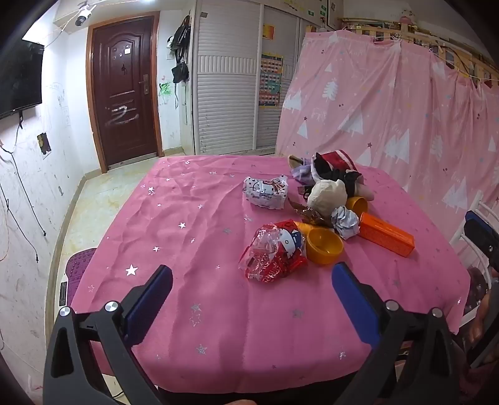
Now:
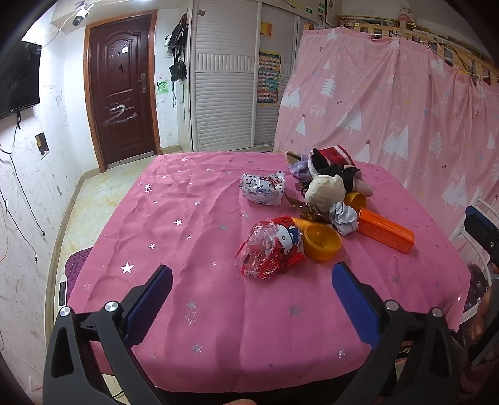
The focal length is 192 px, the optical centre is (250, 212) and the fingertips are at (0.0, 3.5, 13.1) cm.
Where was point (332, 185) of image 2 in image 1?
[334, 189]
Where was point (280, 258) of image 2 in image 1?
[283, 261]
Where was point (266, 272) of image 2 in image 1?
[269, 275]
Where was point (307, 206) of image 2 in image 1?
[309, 211]
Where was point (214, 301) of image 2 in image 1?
[218, 304]
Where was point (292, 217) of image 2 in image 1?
[295, 221]
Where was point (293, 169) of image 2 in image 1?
[295, 173]
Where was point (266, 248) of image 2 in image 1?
[269, 251]
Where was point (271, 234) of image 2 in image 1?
[275, 238]
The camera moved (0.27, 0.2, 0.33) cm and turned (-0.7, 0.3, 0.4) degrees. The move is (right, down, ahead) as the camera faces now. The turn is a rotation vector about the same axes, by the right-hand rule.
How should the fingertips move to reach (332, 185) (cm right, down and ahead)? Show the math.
Same point in image 1: (334, 189)
Lens distortion: small
Corrected for the turn = (334, 189) rotated by (0.7, -0.3, -0.4) degrees = (333, 186)
Shift in x = 333 − 332 = 1 px, too small to triangulate
Depth by eye ≈ 21.3 cm
Right of the camera ≈ 9.7 cm
Down from the camera ≈ -3.3 cm
From the fingertips = (right, down, depth) − fingertips = (9.7, -3.3, 21.3) − (0.0, 3.5, 13.1) = (9.7, -6.8, 8.2) cm
Between the fingers? no
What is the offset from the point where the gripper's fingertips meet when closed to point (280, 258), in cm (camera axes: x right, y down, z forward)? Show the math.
Same point in image 1: (283, 261)
Lens distortion: small
Corrected for the turn = (283, 261) rotated by (0.7, -0.3, -0.4) degrees = (282, 258)
Shift in x = 282 − 280 = 2 px, too small to triangulate
Depth by eye ≈ 16.9 cm
Right of the camera = (x − centre x) × depth / focal length = (280 − 250) × 16.9 / 192 = 2.6 cm
Down from the camera = (y − centre y) × depth / focal length = (258 − 212) × 16.9 / 192 = 4.0 cm
From the fingertips = (right, down, depth) − fingertips = (2.6, 4.0, 16.9) − (0.0, 3.5, 13.1) = (2.6, 0.5, 3.8) cm
Between the fingers? no
